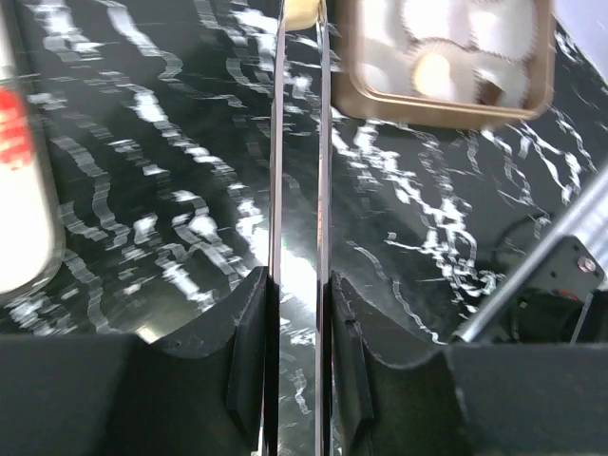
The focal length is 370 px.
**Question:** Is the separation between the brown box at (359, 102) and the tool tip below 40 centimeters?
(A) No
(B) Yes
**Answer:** (B) Yes

